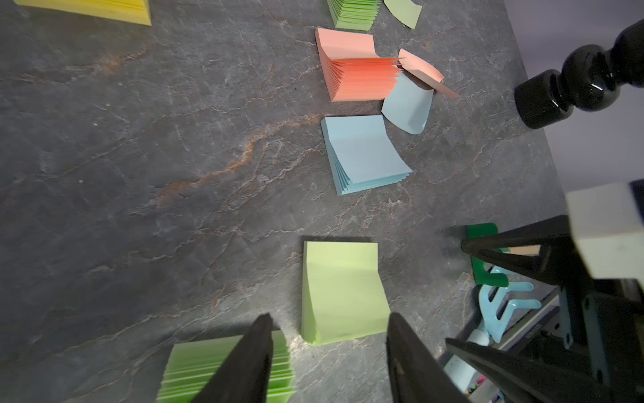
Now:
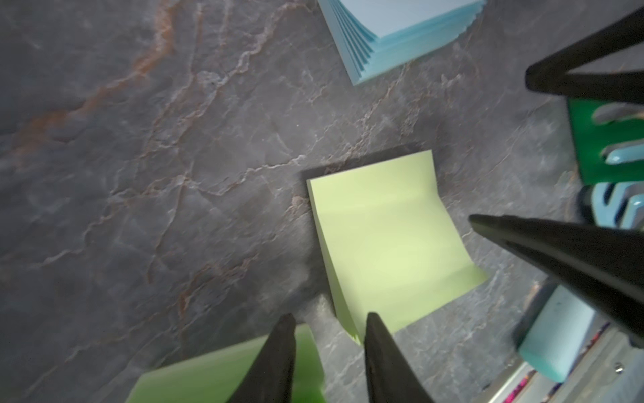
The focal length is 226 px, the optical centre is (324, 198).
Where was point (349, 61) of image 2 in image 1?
[337, 183]
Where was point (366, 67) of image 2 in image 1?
[346, 189]
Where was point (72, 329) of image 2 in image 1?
[151, 303]
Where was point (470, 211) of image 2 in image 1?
[398, 285]
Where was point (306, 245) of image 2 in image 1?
[293, 283]
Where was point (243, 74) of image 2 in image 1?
[280, 179]
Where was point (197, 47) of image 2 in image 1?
[261, 162]
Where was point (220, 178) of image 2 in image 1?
[255, 232]
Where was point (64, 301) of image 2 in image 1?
[154, 284]
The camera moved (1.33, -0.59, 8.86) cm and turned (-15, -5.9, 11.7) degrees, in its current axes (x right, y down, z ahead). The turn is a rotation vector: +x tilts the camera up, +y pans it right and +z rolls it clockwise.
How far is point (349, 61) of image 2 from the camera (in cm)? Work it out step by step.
Same point in image 1: (337, 183)
Lens distortion: small, but non-square pixels can throw off triangulation
Depth: about 12.4 cm
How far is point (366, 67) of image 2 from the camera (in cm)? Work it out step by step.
Same point in image 1: (346, 189)
Lens distortion: small, but non-square pixels can throw off triangulation
Depth: about 11.7 cm
